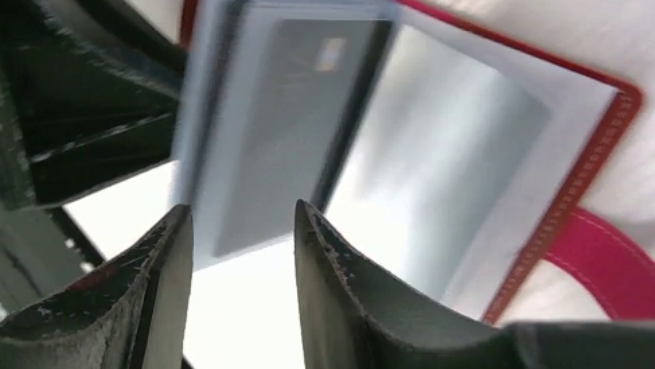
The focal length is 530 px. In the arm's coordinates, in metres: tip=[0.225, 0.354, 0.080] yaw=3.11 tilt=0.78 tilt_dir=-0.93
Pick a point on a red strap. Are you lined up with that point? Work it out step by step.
Red strap: at (626, 280)
Spot straight below the gripper: (319, 164)
Gap right in the image ≈ 0.098 m
Gap up in the image ≈ -0.023 m
Image right, in the arm's axes = (cos(yaw), sin(yaw)) = (cos(3.11), sin(3.11)) = (-1.000, 0.032)
Image up, in the arm's axes = (-sin(yaw), cos(yaw)) = (-0.032, -1.000)
Move = gap right · image right + gap up · image up = 0.098 · (-1.000, 0.032) + (-0.023) · (-0.032, -1.000) = (-0.097, 0.026) m
New position = tip + move = (0.225, 0.354) + (-0.097, 0.026) = (0.128, 0.380) m
Length of the move = √((-0.097)² + 0.026²) = 0.100 m
Lined up (within 0.02 m)? 0.100 ≥ 0.02, so no
